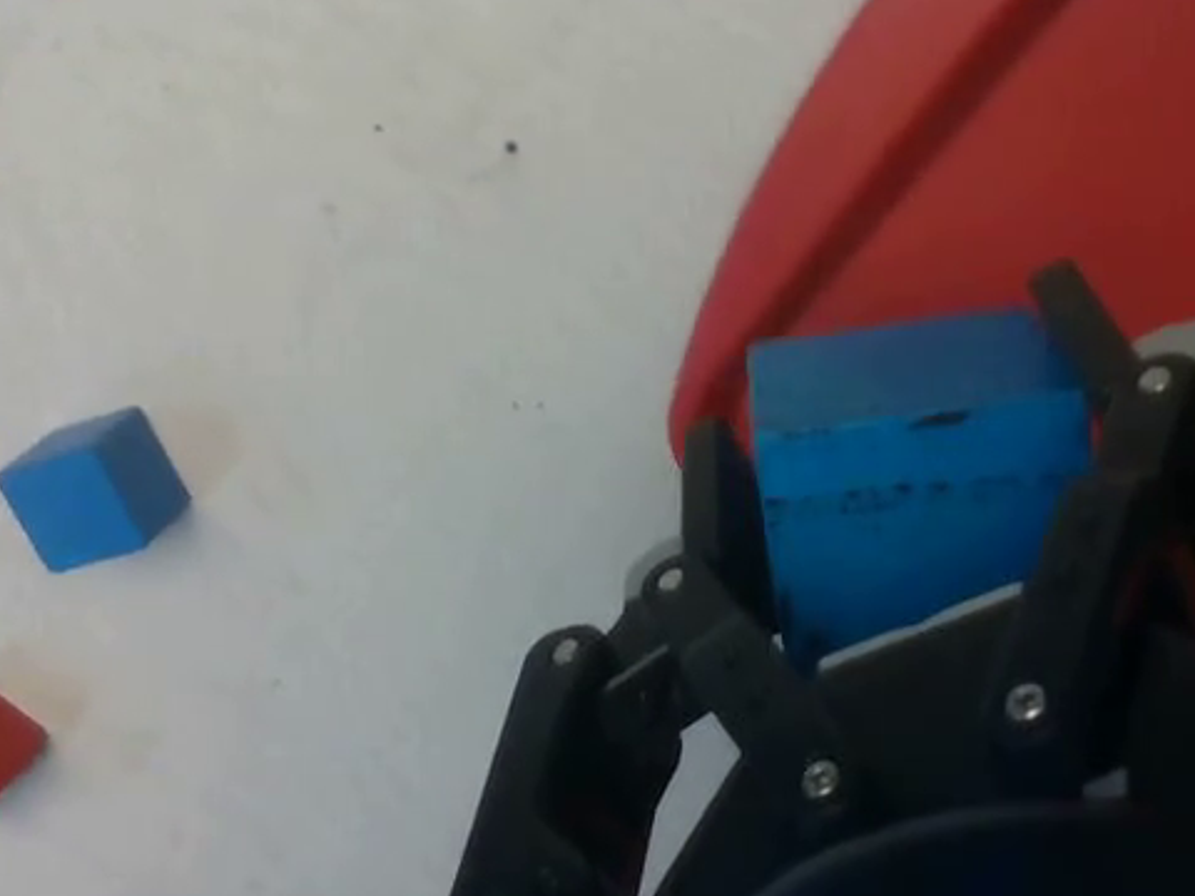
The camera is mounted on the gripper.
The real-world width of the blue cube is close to 0.039 m.
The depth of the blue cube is 0.371 m.
